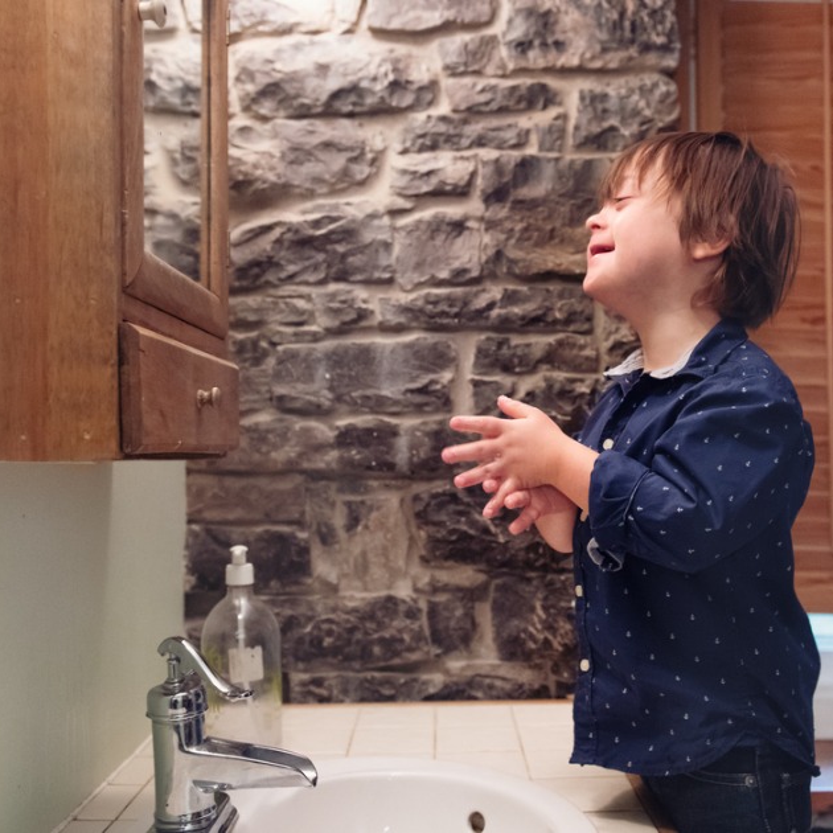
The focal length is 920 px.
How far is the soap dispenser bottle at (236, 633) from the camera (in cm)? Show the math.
Endpoints: (238, 544), (248, 742)
True span ~ 25.4 cm
Span in the image = sqrt((248 - 238)**2 + (742 - 544)**2) = 198 px
Depth = focal length * true span / span in the image = 920 * 25.4 / 198 = 118.0 cm
